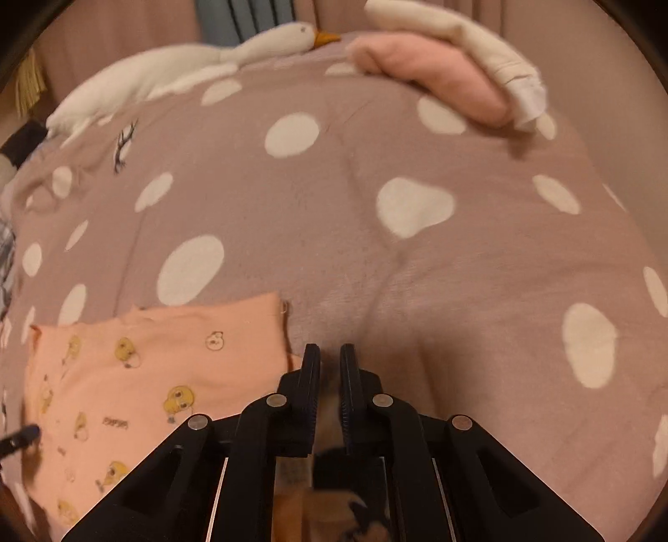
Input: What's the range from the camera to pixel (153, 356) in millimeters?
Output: 140 mm
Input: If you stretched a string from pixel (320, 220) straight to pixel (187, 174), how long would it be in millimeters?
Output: 214 mm
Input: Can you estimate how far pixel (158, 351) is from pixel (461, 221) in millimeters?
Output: 246 mm
